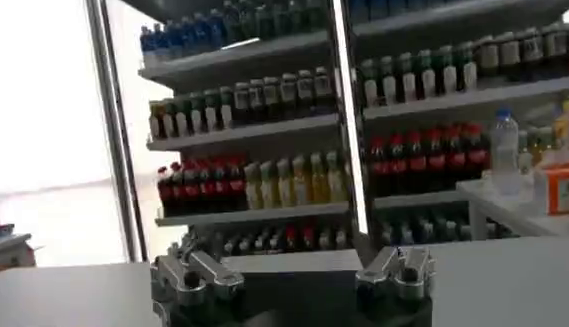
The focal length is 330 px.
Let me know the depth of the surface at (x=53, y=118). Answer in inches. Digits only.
94.3
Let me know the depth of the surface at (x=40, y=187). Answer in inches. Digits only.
97.7
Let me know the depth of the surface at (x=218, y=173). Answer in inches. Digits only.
58.3
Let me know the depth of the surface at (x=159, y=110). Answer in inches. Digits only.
60.5
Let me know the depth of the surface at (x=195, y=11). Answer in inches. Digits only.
67.9
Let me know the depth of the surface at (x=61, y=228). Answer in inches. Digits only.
97.6
